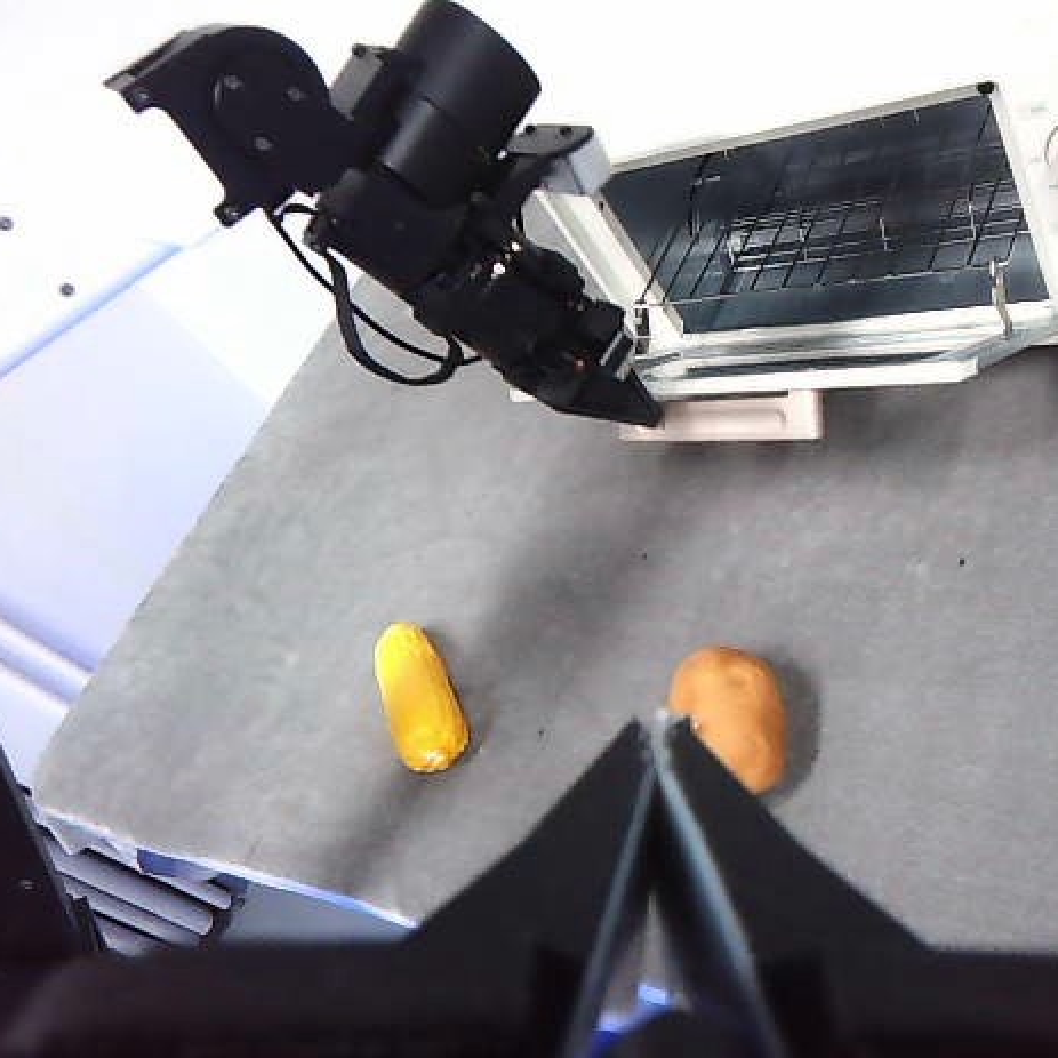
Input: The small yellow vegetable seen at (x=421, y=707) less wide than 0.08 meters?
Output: yes
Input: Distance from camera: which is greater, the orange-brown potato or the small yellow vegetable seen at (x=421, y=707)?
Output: the small yellow vegetable
